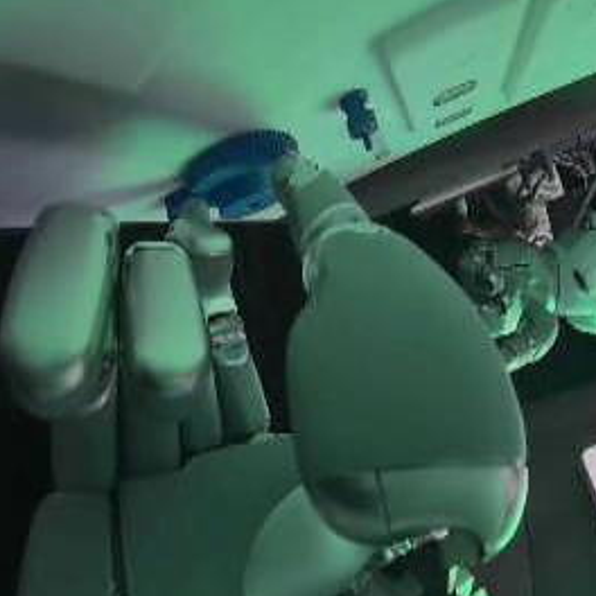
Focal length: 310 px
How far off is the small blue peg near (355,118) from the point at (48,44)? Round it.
0.11 meters

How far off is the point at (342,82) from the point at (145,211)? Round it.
0.13 meters

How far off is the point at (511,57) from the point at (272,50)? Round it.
0.12 meters

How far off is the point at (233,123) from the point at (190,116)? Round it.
0.02 meters

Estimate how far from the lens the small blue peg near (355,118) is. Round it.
0.12 meters

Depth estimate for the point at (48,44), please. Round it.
0.04 meters

